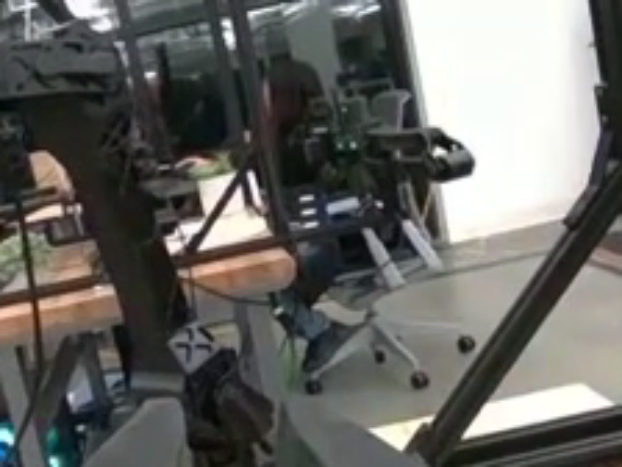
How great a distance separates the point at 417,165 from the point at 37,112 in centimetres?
185.4

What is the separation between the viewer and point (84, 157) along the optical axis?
619 millimetres

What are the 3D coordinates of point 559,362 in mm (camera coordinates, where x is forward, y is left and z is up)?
(3457, -885, -476)

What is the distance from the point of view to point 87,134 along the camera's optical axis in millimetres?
610

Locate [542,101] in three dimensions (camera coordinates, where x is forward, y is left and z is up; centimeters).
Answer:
(523.6, -122.9, 71.0)

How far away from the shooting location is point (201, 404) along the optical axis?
0.685 meters

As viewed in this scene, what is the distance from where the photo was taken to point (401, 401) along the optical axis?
3.301m

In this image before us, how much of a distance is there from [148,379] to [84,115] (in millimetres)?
209

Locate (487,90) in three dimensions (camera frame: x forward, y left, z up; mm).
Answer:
(5172, -925, 769)

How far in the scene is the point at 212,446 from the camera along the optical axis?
705 mm

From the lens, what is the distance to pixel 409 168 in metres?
2.411

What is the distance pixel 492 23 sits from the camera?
5139 mm

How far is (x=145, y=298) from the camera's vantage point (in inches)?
25.92

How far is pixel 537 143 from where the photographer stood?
525.0cm
